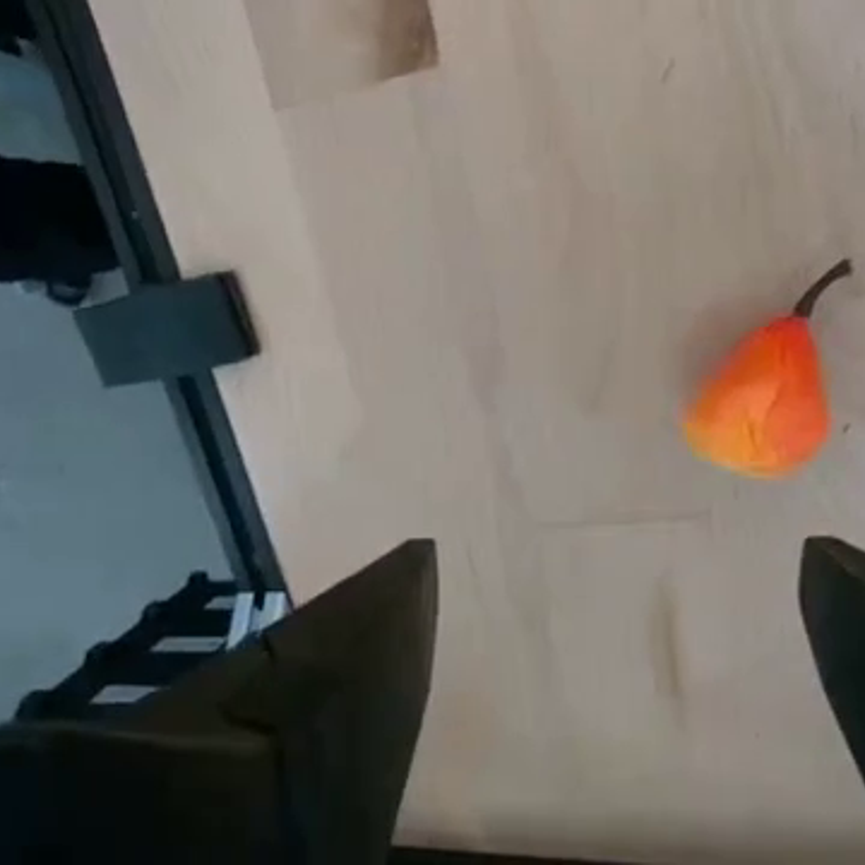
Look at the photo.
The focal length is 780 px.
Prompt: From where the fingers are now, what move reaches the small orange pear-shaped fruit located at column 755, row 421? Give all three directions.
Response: 3.5 cm right, 0.1 cm up and 6.2 cm forward

